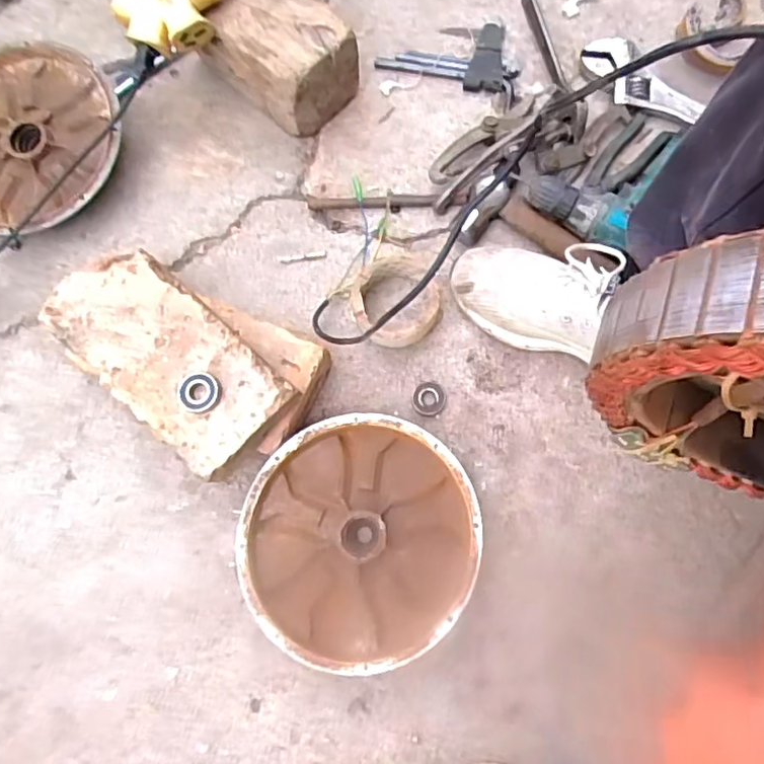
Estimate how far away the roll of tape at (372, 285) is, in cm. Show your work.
Edge pixels: (395, 249), (395, 348)
True span ~ 10.4 cm
Apparent span = 348 - 249 = 99 px
Focal length ~ 620 px
Distance = focal length * true span / apparent span = 620 * 10.4 / 99 = 65.1 cm
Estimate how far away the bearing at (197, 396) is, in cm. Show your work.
Edge pixels: (178, 393), (222, 393)
True span ~ 3.8 cm
Apparent span = 222 - 178 = 44 px
Distance = focal length * true span / apparent span = 620 * 3.8 / 44 = 53.5 cm
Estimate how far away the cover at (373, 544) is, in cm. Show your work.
Edge pixels: (358, 412), (358, 677)
True span ~ 24.6 cm
Apparent span = 677 - 412 = 265 px
Distance = focal length * true span / apparent span = 620 * 24.6 / 265 = 57.6 cm
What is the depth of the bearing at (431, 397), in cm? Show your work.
Edge pixels: (429, 381), (429, 417)
True span ~ 3.7 cm
Apparent span = 417 - 381 = 36 px
Distance = focal length * true span / apparent span = 620 * 3.7 / 36 = 63.7 cm
